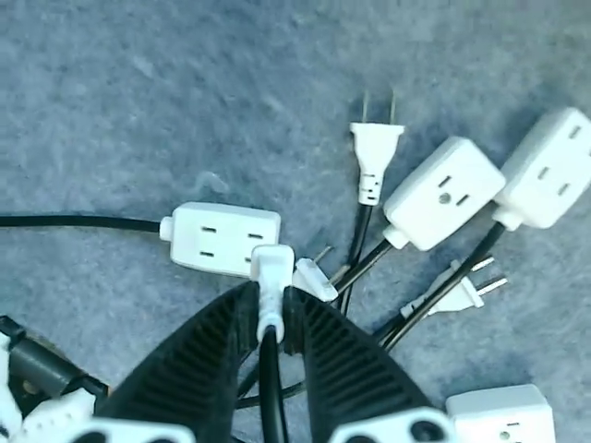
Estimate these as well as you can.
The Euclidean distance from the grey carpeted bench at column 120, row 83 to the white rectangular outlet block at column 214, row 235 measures 8.4 centimetres.
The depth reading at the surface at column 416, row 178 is 19.1 centimetres.
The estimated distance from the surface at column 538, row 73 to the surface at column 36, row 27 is 23.4 centimetres.
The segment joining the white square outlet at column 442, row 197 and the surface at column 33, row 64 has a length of 19.9 centimetres.
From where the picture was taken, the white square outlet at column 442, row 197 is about 18.9 centimetres away.
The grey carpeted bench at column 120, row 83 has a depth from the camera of 19.5 centimetres.
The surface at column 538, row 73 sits 19.5 centimetres from the camera.
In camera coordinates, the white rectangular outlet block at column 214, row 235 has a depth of 19.1 centimetres.
